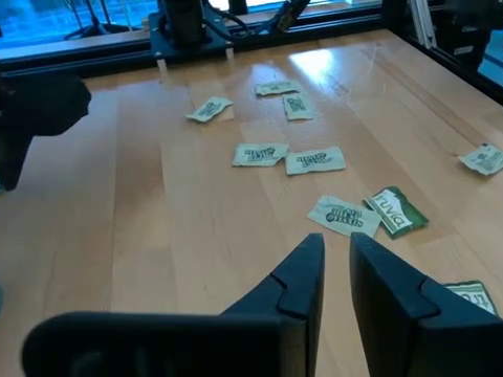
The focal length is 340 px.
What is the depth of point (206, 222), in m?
0.305
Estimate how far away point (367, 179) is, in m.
0.342
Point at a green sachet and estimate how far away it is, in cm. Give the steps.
Location: (402, 218)
Endpoints: (379, 191), (410, 230)
Size in the image = sqrt((410 - 379)^2 + (230 - 191)^2) = 50 px
Actual size ≈ 4.7 cm
Depth = focal length * actual size / size in the image = 340 * 4.7 / 50 = 32.0 cm
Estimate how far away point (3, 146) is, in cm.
29.5
